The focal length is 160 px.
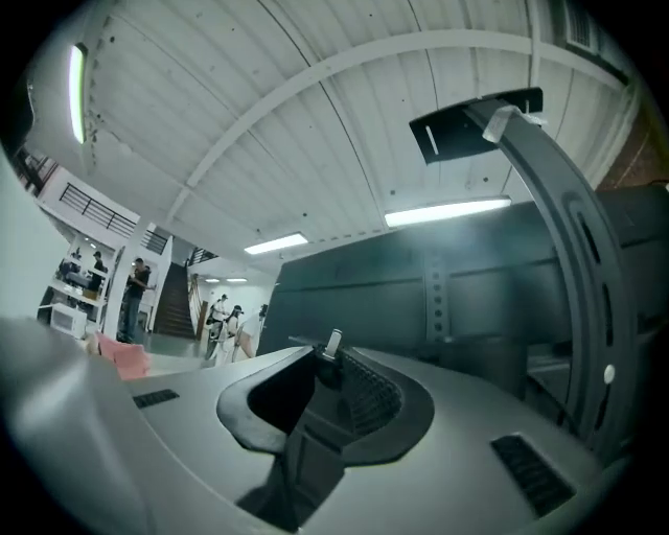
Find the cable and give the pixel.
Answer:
(304, 455)

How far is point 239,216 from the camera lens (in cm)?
225.4

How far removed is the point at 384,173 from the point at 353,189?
0.375 metres

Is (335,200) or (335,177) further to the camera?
(335,200)

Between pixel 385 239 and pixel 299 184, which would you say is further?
pixel 299 184

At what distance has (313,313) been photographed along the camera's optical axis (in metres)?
0.334

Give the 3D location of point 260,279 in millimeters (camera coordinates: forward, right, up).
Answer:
(4479, -2035, -321)

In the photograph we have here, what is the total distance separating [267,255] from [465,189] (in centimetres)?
358.9

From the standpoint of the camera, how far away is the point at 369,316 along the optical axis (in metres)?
0.243

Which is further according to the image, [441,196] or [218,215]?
[218,215]

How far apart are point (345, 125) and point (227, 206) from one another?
1.926 meters

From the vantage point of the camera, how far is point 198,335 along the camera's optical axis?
12.680 ft

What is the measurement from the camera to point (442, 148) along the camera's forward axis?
23.1 cm

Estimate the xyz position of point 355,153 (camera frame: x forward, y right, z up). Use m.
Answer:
(1.230, 0.238, 1.041)

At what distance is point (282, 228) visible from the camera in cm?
248.1

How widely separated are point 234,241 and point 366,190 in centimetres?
281.7

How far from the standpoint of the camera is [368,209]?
6.248 ft

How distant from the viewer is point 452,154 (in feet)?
0.765
